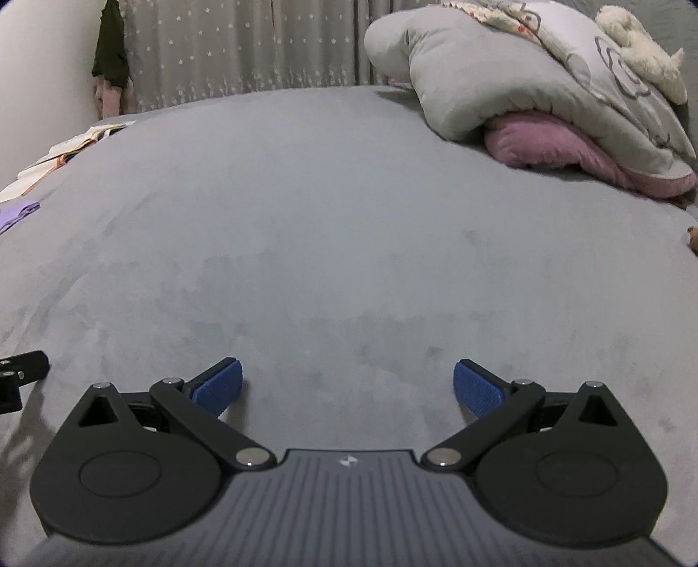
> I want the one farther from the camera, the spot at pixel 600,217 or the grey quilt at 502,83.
grey quilt at 502,83
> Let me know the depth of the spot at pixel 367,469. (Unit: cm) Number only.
5.4
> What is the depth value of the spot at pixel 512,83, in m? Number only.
0.360
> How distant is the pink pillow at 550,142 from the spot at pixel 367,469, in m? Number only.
0.480
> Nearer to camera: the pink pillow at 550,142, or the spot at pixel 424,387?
spot at pixel 424,387
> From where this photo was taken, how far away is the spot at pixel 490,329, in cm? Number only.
17.7
